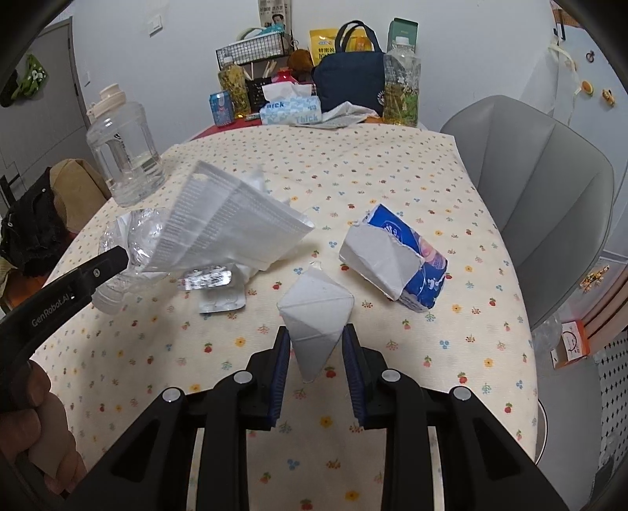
Comparing how far pixel column 198, row 98 and pixel column 375, row 256 are from the camera, the farther is pixel column 198, row 98.
The photo places pixel column 139, row 140 at a depth of 0.283 m.
In the real scene, pixel column 148, row 336 and pixel column 208, row 356 are separated by 0.065 m, point to point.
The distance between the lens and pixel column 148, row 336 is 0.163 m.
Between pixel column 208, row 356 and pixel column 177, row 127, the one more in the foreground is pixel column 208, row 356.
